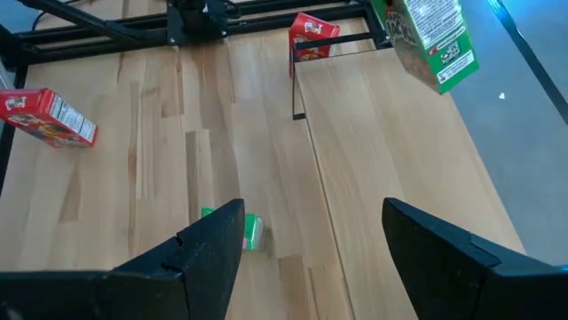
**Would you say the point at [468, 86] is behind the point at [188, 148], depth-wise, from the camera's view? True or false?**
True.

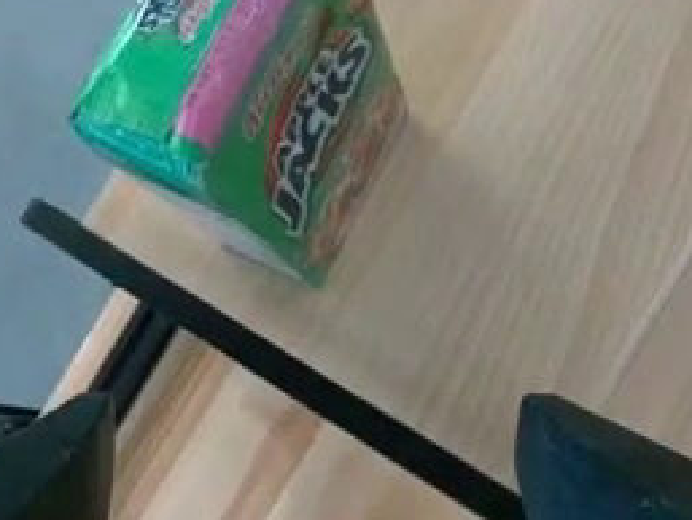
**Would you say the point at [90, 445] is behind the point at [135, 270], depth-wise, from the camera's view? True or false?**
False.

